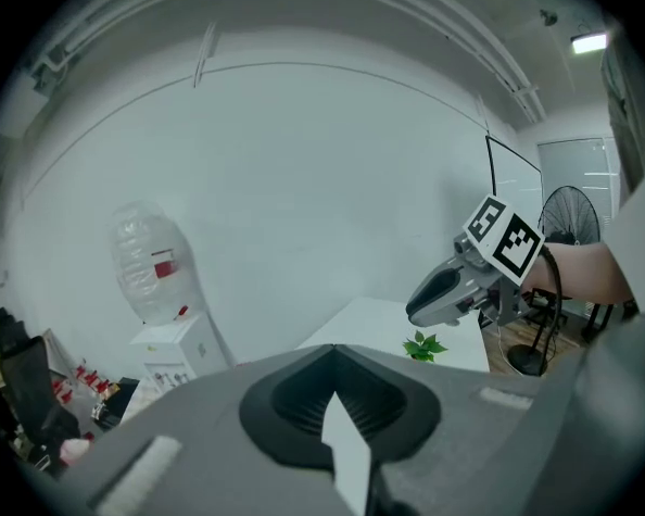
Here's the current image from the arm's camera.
Q1. Which of the spot at (312, 248) or the spot at (445, 356) is the shorter distance from the camera? Use a full sentence.
A1. Looking at the spot at (312, 248) and the spot at (445, 356), the camera sits closer to the spot at (445, 356).

Q2. How far away from the viewer does the spot at (263, 168) sit? Use a full sentence.
A2. The camera's distance to the spot at (263, 168) comes out to 67.8cm.

Q3. What is the depth value of the spot at (310, 197)? Use a full sentence.
A3. The spot at (310, 197) is at a depth of 74.5cm.

